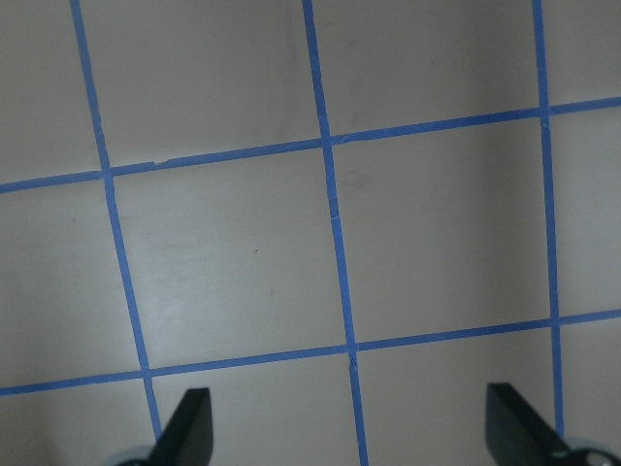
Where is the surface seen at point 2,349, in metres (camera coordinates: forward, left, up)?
(0.533, 0.369, -0.139)

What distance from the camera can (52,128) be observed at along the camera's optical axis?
0.49 meters

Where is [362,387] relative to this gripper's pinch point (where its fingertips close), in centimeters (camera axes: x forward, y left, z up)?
(37.5, -4.7, -12.6)

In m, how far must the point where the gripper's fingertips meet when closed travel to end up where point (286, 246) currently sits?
0.35

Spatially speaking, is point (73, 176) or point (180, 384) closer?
point (73, 176)

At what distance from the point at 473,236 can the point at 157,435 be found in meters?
0.44

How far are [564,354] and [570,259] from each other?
0.373ft

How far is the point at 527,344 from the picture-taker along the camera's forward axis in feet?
1.72

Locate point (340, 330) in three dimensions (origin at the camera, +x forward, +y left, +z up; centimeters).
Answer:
(52.5, -3.2, -11.3)

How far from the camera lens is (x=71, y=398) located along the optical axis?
541 mm

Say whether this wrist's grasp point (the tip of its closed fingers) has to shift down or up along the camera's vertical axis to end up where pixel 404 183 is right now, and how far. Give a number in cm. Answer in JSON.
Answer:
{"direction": "up", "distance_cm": 11.2}

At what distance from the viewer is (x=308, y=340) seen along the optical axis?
0.53 metres

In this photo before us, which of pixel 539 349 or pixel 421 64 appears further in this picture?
pixel 539 349

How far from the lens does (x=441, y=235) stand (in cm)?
50.7

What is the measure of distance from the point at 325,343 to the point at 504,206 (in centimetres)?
25.5

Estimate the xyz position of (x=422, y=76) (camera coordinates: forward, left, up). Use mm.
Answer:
(481, -117, 167)

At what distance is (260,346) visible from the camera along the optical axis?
1.735 ft

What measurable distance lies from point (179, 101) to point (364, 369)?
36.8 centimetres

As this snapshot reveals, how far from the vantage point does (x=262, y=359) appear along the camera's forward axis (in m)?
0.53

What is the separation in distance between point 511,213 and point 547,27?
0.649 ft

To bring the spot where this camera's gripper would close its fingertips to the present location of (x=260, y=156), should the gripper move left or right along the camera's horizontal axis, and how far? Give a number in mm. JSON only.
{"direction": "left", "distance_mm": 69}

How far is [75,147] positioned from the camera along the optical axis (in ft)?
1.63

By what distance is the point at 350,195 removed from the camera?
19.73 inches

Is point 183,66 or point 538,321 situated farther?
point 538,321

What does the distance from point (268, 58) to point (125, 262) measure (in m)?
0.28
